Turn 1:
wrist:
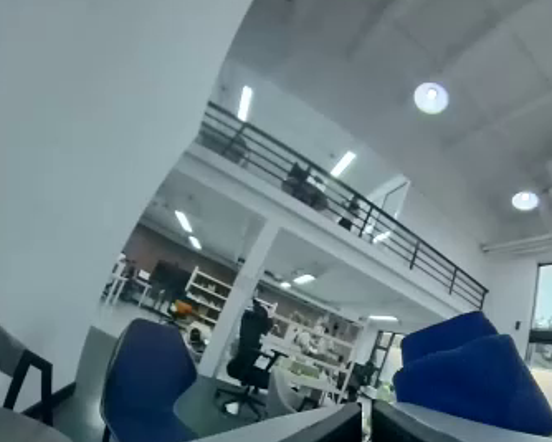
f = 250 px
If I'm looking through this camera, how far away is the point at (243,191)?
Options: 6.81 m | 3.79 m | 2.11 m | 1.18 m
3.79 m
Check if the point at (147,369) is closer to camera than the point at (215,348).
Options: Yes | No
Yes
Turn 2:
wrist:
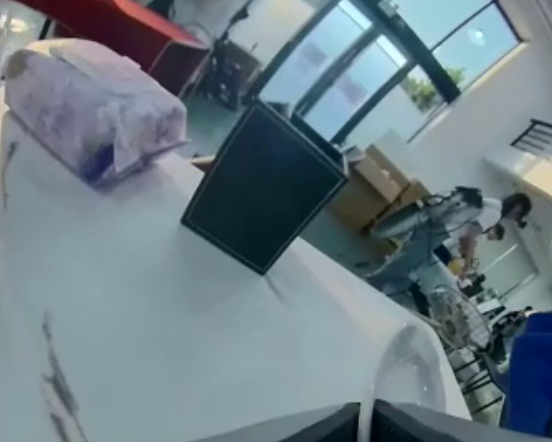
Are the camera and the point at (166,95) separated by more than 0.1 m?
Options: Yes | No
Yes
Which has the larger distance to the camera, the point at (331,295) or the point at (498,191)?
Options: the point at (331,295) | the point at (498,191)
the point at (498,191)
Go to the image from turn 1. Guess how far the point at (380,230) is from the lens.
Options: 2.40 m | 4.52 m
4.52 m
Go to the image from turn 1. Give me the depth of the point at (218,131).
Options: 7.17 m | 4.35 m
4.35 m
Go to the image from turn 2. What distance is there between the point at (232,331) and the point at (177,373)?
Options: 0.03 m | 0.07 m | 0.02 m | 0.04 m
0.04 m
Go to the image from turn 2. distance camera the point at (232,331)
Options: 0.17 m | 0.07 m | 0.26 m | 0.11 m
0.17 m
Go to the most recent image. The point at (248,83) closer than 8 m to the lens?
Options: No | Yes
Yes
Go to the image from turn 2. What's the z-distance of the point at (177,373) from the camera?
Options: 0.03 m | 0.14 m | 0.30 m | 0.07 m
0.14 m
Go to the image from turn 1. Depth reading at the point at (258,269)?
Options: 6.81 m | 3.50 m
3.50 m
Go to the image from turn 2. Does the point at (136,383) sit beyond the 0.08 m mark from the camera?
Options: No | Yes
Yes
